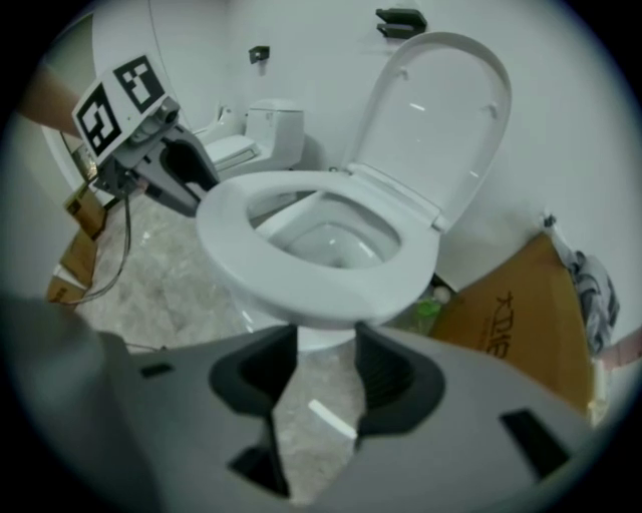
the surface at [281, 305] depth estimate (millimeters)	93
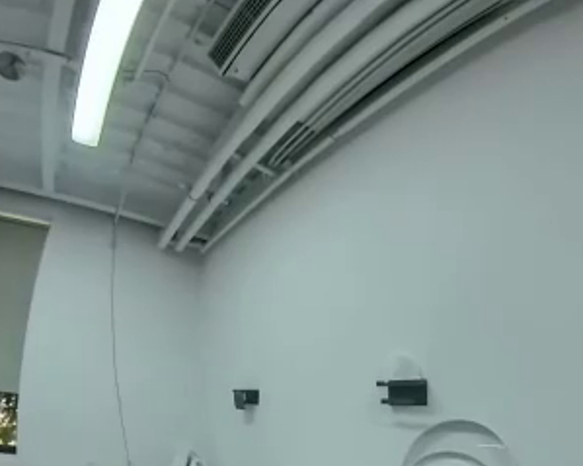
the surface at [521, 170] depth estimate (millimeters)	949
